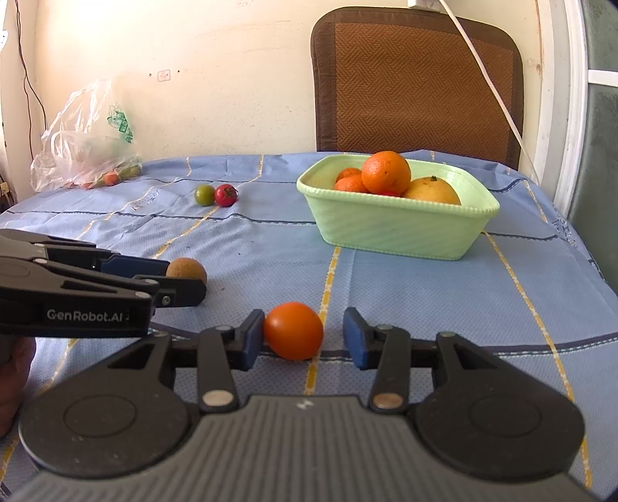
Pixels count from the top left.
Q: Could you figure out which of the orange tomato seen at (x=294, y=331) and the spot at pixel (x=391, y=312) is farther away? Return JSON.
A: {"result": "spot at pixel (x=391, y=312)"}
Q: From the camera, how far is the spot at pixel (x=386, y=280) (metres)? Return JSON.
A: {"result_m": 0.202}
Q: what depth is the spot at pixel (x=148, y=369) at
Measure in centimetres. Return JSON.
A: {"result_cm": 6.3}
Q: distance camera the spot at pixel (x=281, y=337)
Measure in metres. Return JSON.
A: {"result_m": 0.128}
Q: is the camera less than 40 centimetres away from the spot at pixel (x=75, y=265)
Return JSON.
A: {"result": true}
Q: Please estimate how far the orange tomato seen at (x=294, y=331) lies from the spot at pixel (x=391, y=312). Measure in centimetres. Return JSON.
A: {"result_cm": 7.5}
